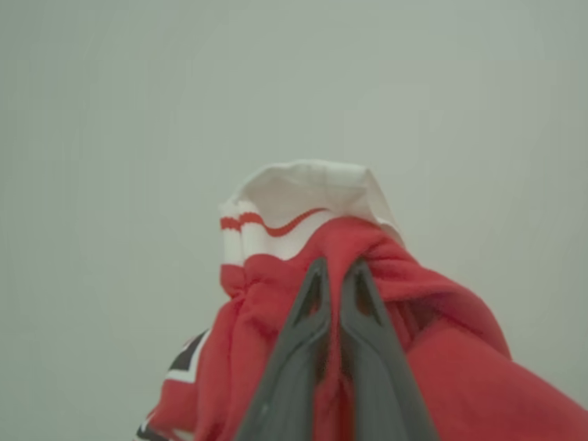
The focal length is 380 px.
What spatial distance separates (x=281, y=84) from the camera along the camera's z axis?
47.2 cm

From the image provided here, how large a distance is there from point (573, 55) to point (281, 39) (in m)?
0.385

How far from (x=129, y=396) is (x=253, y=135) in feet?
1.130

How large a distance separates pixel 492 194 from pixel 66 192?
523 millimetres

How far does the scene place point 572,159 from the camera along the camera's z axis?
48.0 cm

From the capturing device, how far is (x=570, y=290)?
0.498 m

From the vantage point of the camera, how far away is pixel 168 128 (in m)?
0.469

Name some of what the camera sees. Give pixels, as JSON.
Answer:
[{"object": "garment", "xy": [494, 397]}]

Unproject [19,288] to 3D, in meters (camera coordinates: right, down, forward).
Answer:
(-0.310, 0.077, 0.442)

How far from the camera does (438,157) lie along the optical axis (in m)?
0.481

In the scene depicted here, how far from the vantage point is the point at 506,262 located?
49.1 cm

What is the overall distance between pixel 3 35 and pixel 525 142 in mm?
638

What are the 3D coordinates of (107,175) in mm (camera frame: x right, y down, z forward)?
(-214, -51, 460)

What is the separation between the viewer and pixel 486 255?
48.9cm

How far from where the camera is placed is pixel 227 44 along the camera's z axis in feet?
1.545
